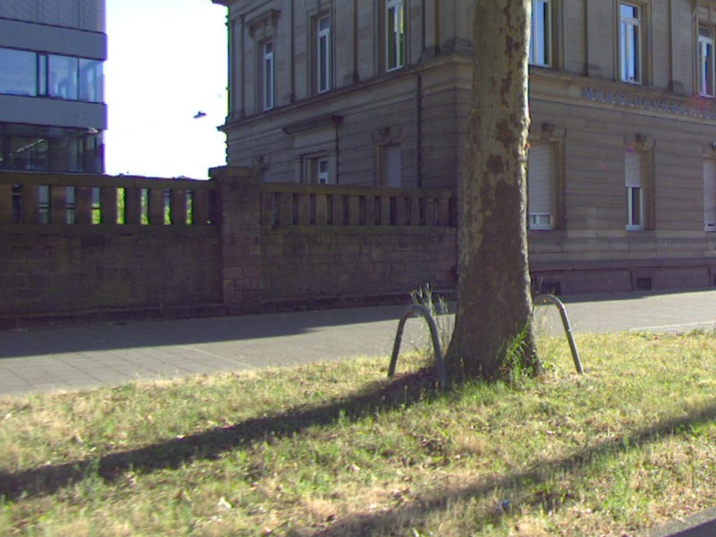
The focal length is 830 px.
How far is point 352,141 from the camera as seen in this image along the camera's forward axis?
71.6 ft

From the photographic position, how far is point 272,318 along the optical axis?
1464 cm

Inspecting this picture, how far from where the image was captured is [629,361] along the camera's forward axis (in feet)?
28.9

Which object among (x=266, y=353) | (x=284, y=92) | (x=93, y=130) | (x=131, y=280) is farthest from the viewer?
(x=93, y=130)

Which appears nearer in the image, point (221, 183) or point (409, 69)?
point (221, 183)

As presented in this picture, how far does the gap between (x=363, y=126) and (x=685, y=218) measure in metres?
9.27

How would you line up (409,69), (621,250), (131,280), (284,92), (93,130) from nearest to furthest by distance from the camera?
1. (131,280)
2. (409,69)
3. (621,250)
4. (284,92)
5. (93,130)

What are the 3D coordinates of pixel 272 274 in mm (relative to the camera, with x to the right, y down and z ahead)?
(-1529, 100, 15947)

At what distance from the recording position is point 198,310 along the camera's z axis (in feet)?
49.5

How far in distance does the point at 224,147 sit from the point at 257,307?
47.2 feet

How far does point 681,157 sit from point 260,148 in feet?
42.1

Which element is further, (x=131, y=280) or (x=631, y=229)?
(x=631, y=229)

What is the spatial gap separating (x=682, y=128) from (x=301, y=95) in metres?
10.9

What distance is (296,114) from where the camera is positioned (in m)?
24.6

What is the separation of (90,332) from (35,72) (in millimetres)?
37550

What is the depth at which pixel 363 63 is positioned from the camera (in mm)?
21563

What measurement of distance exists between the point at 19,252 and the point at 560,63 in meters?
12.6

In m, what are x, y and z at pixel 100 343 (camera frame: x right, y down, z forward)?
(-3.32, 0.94, 11.70)

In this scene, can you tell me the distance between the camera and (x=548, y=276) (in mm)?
19396

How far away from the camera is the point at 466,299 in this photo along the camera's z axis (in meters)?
7.70

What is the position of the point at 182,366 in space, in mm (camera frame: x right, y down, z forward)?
(-1854, 1016, 9499)

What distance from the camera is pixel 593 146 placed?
2025 centimetres
